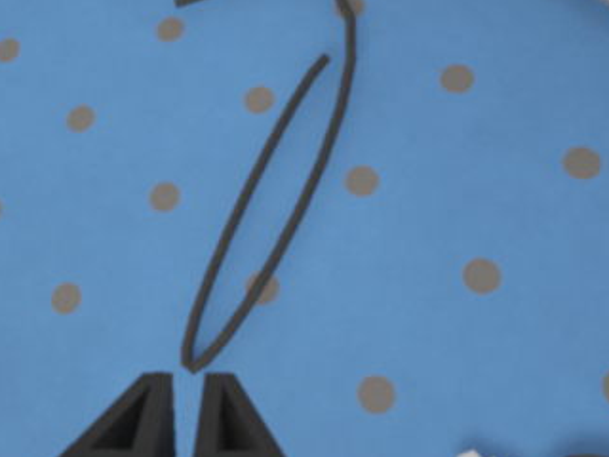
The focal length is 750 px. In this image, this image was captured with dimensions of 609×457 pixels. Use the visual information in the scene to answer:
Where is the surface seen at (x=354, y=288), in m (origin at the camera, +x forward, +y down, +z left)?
(0.209, 0.016, -0.013)

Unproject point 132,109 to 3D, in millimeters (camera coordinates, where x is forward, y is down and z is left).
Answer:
(236, -38, 55)

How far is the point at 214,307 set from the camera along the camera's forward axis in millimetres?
213

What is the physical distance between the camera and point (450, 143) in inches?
8.58

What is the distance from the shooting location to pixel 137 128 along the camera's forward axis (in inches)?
9.19

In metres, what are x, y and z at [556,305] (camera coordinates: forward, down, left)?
(0.201, 0.019, -0.064)

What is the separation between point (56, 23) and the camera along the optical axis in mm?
250

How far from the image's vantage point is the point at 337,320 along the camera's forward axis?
20.7cm

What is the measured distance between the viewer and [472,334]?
20.2 cm

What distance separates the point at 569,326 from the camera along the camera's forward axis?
7.84 inches

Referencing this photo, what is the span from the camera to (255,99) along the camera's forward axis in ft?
0.757

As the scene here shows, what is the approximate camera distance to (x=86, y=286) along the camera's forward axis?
0.220m
